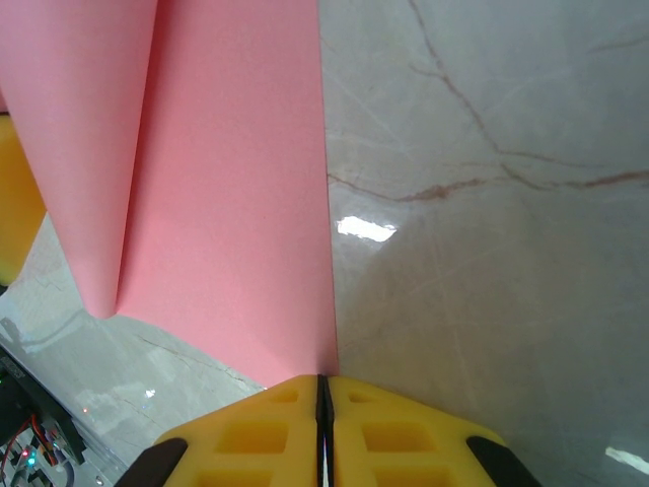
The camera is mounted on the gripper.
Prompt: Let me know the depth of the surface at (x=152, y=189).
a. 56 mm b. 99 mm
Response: b

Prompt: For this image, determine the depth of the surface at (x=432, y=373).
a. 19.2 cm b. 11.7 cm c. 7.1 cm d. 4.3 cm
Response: c

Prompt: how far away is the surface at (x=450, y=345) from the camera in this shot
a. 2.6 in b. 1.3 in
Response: a

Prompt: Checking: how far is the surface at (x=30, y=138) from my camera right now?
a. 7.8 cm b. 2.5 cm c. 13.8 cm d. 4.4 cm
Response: a

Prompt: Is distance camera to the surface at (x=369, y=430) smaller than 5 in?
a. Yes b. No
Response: a

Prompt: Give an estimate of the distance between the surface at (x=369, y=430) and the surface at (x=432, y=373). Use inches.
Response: 0.6 in

